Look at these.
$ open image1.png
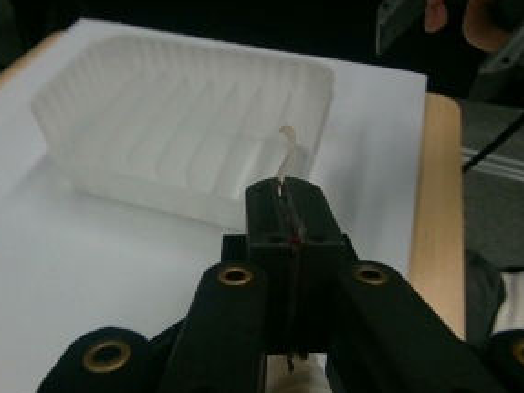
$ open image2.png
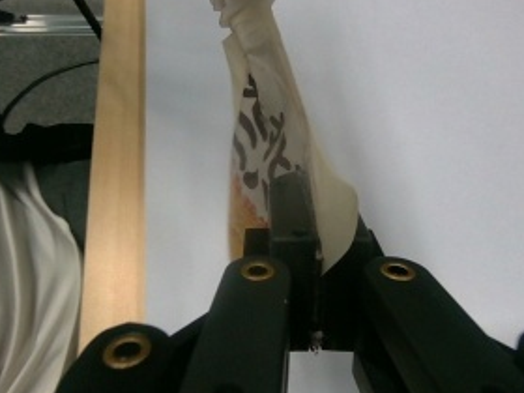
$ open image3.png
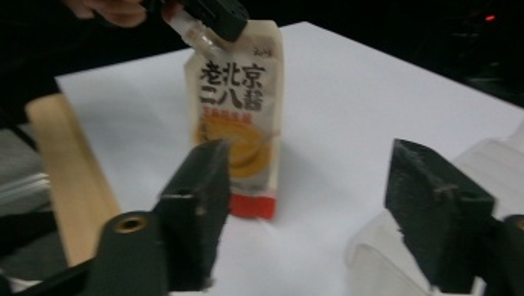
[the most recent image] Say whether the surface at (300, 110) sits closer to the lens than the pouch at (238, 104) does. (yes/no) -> no
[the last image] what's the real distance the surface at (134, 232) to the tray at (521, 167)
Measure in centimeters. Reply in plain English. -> 29.8 cm or so.
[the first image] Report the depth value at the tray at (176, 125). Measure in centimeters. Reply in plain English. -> That's 33.7 cm.
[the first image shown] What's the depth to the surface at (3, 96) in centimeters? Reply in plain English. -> 45.7 cm, roughly.
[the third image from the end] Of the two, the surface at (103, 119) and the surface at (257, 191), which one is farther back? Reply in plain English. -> The surface at (103, 119).
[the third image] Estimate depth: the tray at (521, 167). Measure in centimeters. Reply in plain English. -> Looks like 25.4 cm.
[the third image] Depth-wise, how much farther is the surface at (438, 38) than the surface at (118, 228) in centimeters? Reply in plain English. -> The surface at (438, 38) is farther by 151.0 cm.
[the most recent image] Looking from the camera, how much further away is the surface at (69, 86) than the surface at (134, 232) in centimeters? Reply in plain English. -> By about 44.6 cm.
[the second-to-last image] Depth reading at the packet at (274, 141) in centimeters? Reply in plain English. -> The packet at (274, 141) sits about 11.1 cm away.
